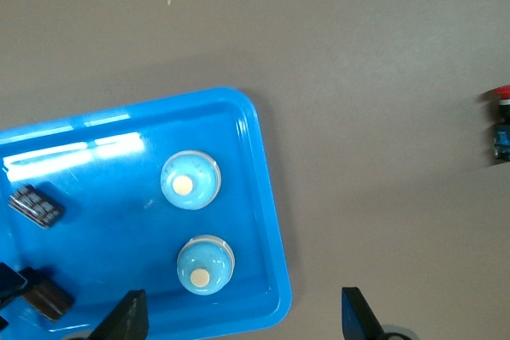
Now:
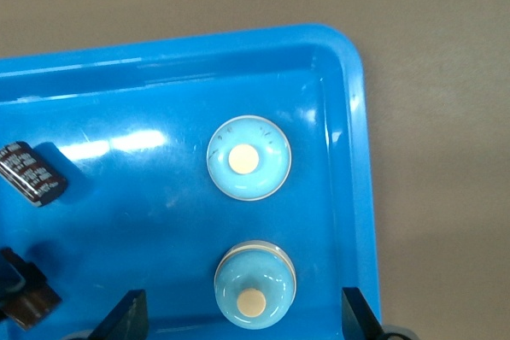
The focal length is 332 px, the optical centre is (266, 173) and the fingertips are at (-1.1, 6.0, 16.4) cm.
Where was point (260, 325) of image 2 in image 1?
[209, 292]
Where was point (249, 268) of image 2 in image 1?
[198, 255]
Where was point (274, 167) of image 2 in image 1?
[206, 186]
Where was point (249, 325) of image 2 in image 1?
[201, 292]
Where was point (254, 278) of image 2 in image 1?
[202, 261]
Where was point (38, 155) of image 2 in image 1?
[40, 192]
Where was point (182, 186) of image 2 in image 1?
[148, 204]
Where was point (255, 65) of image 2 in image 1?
[186, 115]
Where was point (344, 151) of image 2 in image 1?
[252, 170]
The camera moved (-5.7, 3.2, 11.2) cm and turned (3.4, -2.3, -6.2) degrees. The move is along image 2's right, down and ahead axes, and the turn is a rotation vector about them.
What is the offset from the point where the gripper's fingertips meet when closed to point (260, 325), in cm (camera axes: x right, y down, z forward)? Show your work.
Match in image 1: (209, 292)
Lens distortion: small
With the camera's turn undone = (209, 292) rotated by (-3.4, 2.3, 6.2) degrees = (208, 307)
Disparity in x = 208 - 260 = -52 px
Pixels from centre = 208 - 266 = -58 px
Depth = (focal length * move right - pixels from centre * move ahead) / disparity = (332 * (-5.7) - (-58) * 11.2) / (-52) = (-1892.4 - (-649.6)) / (-52) = -1242.8 / (-52) = 23.9 cm
Right of the camera = (x - centre x) * depth / focal length = (260 - 266) * 23.9 / 332 = -0.4 cm
Down from the camera = (y - centre y) * depth / focal length = (325 - 173) * 23.9 / 332 = 10.9 cm
Offset = (right, down, depth) - fingertips = (-0.4, 10.9, 23.9) - (-1.1, 6.0, 16.4) = (0.7, 4.9, 7.5) cm
Is that point where the fingertips would close? no
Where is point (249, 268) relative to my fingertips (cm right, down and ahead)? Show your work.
Match in image 1: (198, 255)
Lens distortion: small
With the camera's turn undone = (198, 255) rotated by (-3.4, 2.3, 6.2) degrees = (201, 268)
Disparity in x = 201 - 249 = -48 px
Pixels from centre = 201 - 266 = -65 px
Depth = (focal length * move right - pixels from centre * move ahead) / disparity = (332 * (-5.7) - (-65) * 11.2) / (-48) = (-1892.4 - (-728)) / (-48) = -1164.4 / (-48) = 24.3 cm
Right of the camera = (x - centre x) * depth / focal length = (249 - 266) * 24.3 / 332 = -1.2 cm
Down from the camera = (y - centre y) * depth / focal length = (268 - 173) * 24.3 / 332 = 7.0 cm
Offset = (right, down, depth) - fingertips = (-1.2, 7.0, 24.3) - (-1.1, 6.0, 16.4) = (-0.1, 1.0, 7.9) cm
Is that point where the fingertips would close? no
